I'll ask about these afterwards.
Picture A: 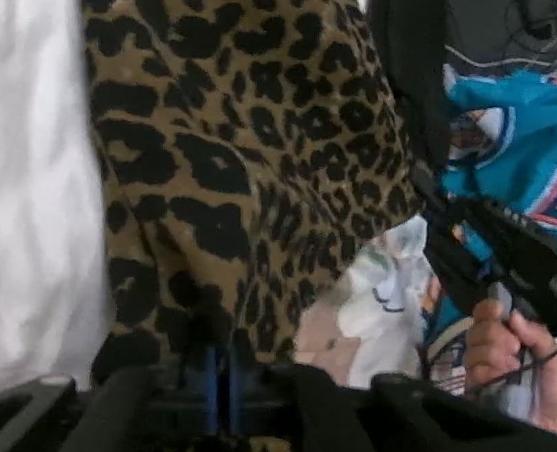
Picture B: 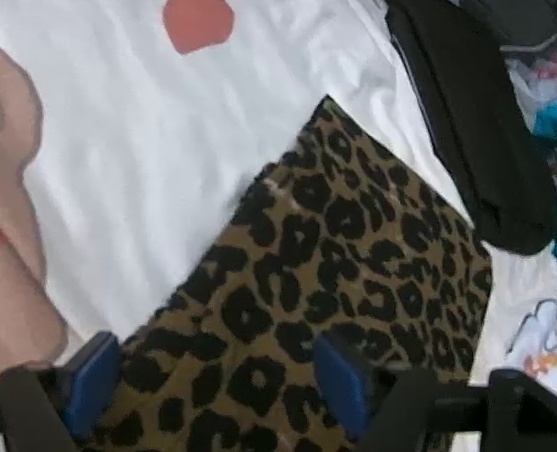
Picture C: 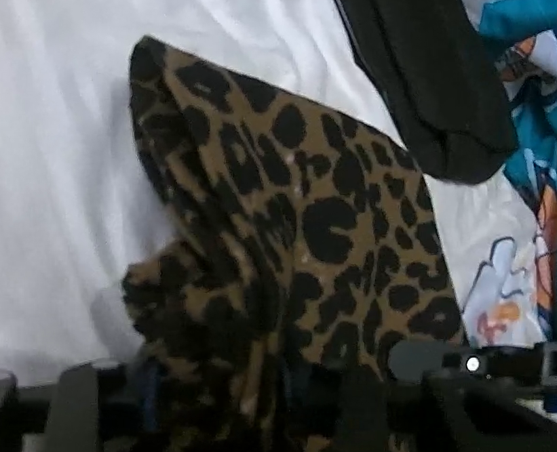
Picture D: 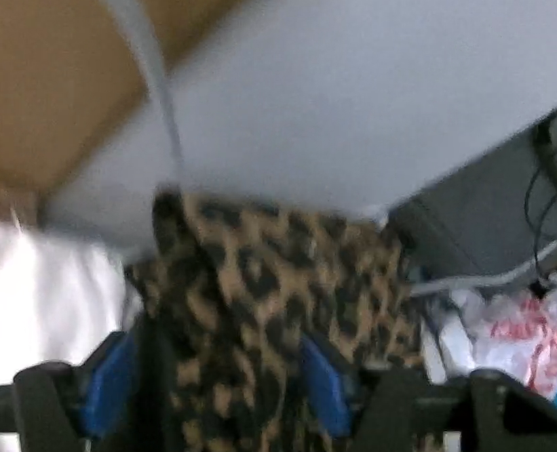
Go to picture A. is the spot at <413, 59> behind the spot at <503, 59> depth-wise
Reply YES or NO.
NO
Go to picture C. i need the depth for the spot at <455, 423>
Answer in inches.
3.1 in
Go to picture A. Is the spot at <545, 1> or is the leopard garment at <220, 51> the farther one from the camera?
The spot at <545, 1>
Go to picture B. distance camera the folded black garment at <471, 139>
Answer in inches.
17.3 in
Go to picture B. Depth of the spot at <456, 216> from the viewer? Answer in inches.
13.6 in
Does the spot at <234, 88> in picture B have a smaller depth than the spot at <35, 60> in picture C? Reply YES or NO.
NO
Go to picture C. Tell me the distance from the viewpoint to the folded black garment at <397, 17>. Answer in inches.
12.8 in
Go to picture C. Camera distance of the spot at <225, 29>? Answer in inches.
9.3 in
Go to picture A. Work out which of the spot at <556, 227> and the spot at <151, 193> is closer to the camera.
The spot at <151, 193>
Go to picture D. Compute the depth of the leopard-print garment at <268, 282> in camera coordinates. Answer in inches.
8.1 in
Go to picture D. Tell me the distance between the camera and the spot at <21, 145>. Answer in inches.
8.3 in
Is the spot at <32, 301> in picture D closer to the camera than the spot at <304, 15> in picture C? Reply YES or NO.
YES
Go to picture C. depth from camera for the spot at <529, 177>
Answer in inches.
20.7 in
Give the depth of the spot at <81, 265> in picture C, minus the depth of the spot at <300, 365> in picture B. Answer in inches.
-2.0 in
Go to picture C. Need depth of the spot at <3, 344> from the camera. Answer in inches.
4.9 in
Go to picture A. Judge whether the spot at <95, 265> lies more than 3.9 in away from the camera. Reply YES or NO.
YES
